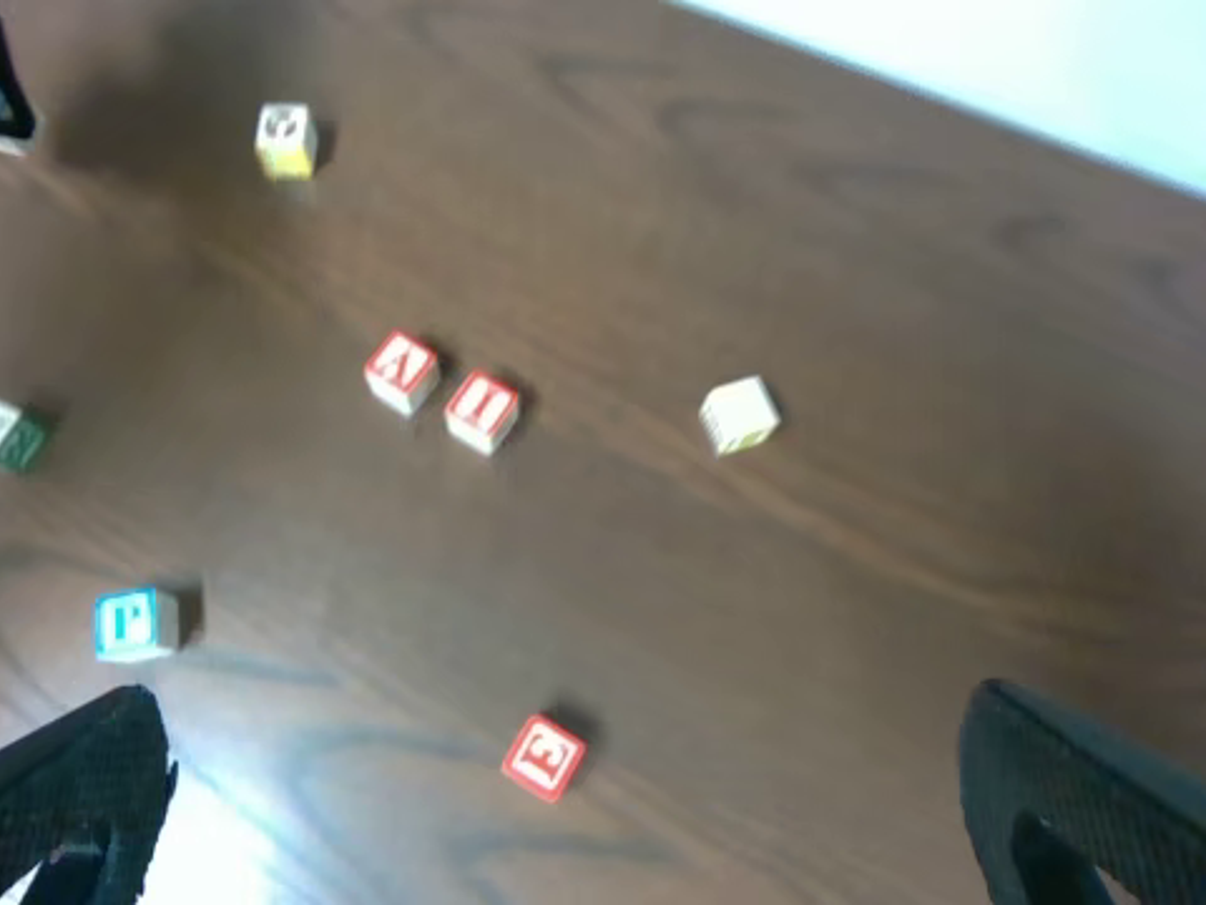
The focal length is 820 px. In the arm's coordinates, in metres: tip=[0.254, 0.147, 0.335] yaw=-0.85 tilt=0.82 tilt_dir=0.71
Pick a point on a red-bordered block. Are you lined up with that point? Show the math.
Red-bordered block: at (543, 757)
Spot straight below the gripper: (542, 778)
Gap right in the picture ≈ 0.000 m
Gap up in the picture ≈ 0.009 m
Picture right, in the arm's axes = (cos(yaw), sin(yaw)) = (cos(-0.85), sin(-0.85)) = (0.660, -0.751)
Picture up, in the arm's axes = (-sin(yaw), cos(yaw)) = (0.751, 0.660)
Move = gap right × picture right + gap up × picture up = 0.000 × (0.660, -0.751) + 0.009 × (0.751, 0.660) = (0.007, 0.006) m
New position = tip + move = (0.254, 0.147) + (0.007, 0.006) = (0.261, 0.153) m
Distance to move = √(0.007² + 0.006²) = 0.009 m
Lined up (within 0.02 m)? 0.009 < 0.02, so yes
